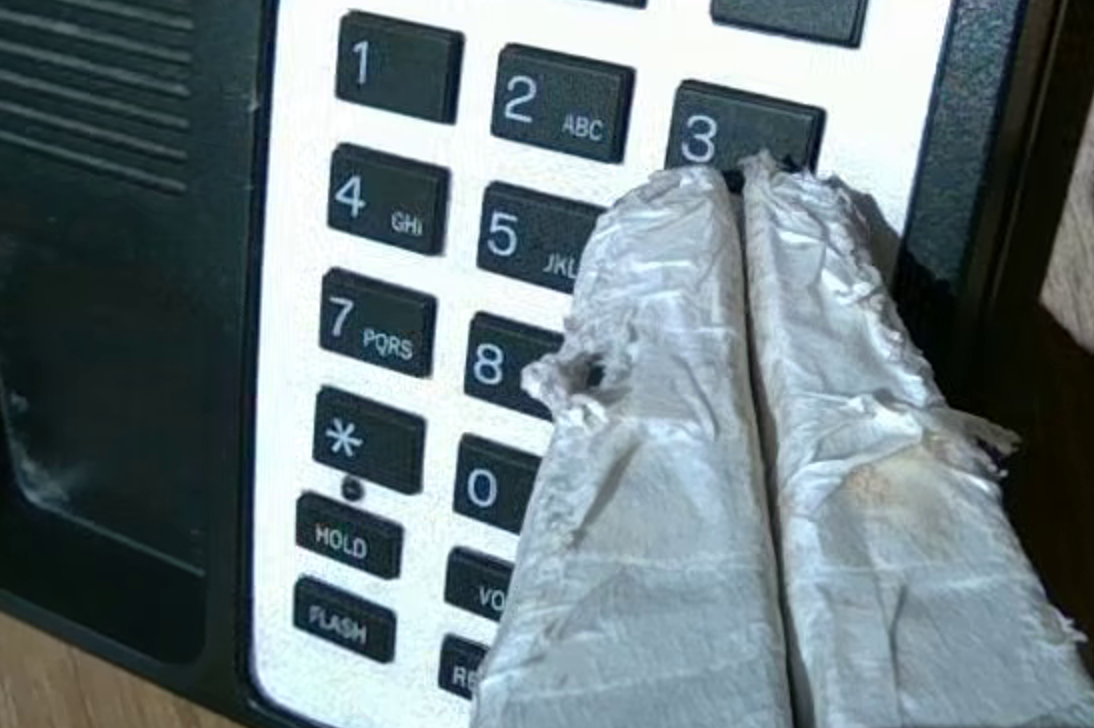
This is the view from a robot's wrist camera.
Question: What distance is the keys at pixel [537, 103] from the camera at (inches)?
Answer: 5.4 in

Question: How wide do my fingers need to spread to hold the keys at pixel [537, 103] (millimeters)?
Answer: 10 mm

